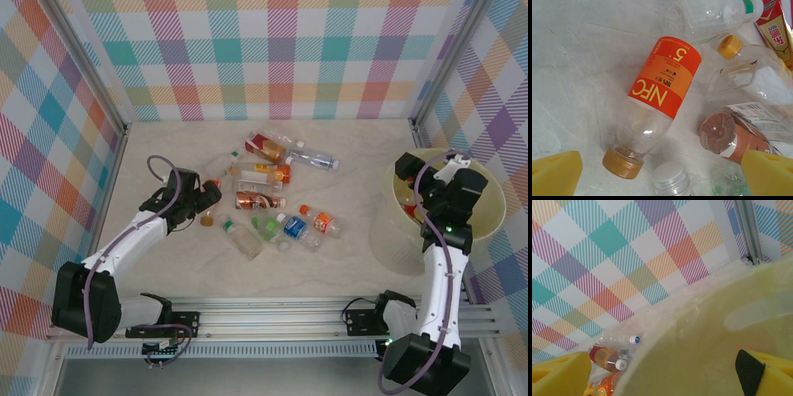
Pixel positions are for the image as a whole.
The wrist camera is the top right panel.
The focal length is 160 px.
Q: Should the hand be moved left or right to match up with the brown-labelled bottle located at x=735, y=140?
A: right
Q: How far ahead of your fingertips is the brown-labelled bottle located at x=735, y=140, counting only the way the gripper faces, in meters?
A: 0.070 meters
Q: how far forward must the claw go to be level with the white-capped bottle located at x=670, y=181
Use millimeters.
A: 42 millimeters
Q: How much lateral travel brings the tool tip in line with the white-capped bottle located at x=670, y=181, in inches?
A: right 0.4 inches
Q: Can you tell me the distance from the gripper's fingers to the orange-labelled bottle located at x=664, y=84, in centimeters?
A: 8.1 centimeters
